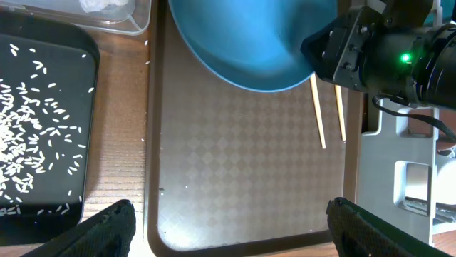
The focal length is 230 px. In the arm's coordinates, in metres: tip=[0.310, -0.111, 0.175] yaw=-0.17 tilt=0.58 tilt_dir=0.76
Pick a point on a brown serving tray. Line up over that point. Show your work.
Brown serving tray: pixel (244, 178)
Spot straight below the gripper: (171, 157)
Gap right in the picture ≈ 0.092 m
Gap up in the picture ≈ -0.030 m
Picture right, in the arm's axes = (cos(yaw), sin(yaw)) = (cos(-0.17), sin(-0.17)) = (0.986, -0.169)
Picture up, in the arm's axes = (-sin(yaw), cos(yaw)) = (0.169, 0.986)
Move = gap right · picture right + gap up · picture up = 0.092 · (0.986, -0.169) + (-0.030) · (0.169, 0.986) = (0.086, -0.045) m
Target = tip + move = (0.310, -0.111) + (0.086, -0.045) = (0.396, -0.156) m
Distance to move = √(0.086² + (-0.045)²) = 0.097 m
Already lined up (within 0.02 m)? 0.097 ≥ 0.02, so no
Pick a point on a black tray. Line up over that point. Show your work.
Black tray: pixel (53, 43)
Spot straight below the gripper: (171, 157)
Gap right in the picture ≈ -0.112 m
Gap up in the picture ≈ 0.115 m
Picture right, in the arm's axes = (cos(yaw), sin(yaw)) = (cos(-0.17), sin(-0.17)) = (0.986, -0.169)
Picture up, in the arm's axes = (-sin(yaw), cos(yaw)) = (0.169, 0.986)
Move = gap right · picture right + gap up · picture up = -0.112 · (0.986, -0.169) + 0.115 · (0.169, 0.986) = (-0.091, 0.132) m
Target = tip + move = (0.310, -0.111) + (-0.091, 0.132) = (0.219, 0.021) m
Distance to move = √((-0.091)² + 0.132²) = 0.160 m
Already lined up (within 0.02 m)? 0.160 ≥ 0.02, so no
